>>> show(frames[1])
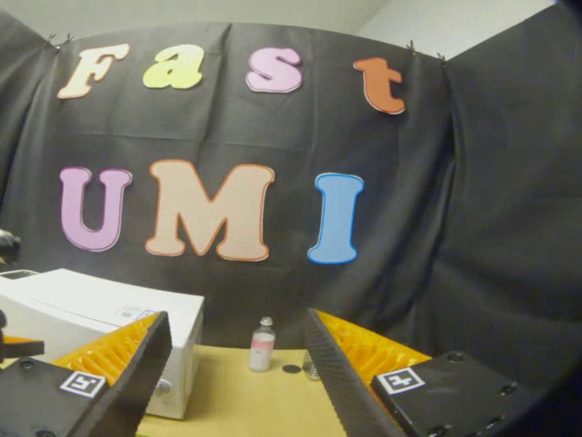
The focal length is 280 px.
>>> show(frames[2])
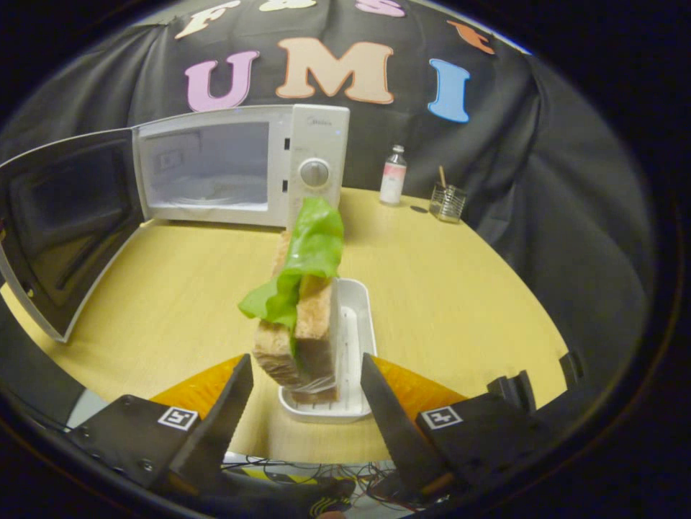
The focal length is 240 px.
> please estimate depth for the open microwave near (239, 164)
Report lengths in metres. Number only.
0.328
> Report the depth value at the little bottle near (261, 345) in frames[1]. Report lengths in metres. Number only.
0.641
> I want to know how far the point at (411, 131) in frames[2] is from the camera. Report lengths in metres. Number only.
0.621
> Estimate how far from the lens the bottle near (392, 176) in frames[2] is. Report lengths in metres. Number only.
0.591
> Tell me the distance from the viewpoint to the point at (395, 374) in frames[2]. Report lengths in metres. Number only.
0.116
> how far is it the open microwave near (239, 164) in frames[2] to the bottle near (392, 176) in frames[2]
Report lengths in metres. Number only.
0.413
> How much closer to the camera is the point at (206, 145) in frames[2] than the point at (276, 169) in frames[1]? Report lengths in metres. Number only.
0.473
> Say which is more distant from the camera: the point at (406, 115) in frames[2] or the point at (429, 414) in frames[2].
point at (406, 115) in frames[2]
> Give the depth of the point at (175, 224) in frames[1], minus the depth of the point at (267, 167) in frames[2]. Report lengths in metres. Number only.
0.390
